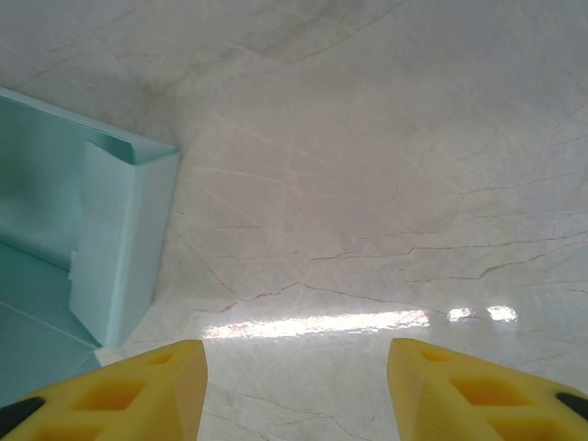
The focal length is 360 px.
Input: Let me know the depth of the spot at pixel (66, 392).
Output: 6.5 centimetres
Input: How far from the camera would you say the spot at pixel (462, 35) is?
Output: 14.9 centimetres
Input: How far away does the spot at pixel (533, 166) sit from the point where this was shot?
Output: 15.5 centimetres
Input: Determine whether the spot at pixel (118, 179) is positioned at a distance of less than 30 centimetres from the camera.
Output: yes
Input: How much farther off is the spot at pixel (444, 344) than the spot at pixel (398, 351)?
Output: 10.2 centimetres
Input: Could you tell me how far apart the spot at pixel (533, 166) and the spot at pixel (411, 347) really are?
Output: 11.9 centimetres
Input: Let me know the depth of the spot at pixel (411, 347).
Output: 8.2 centimetres
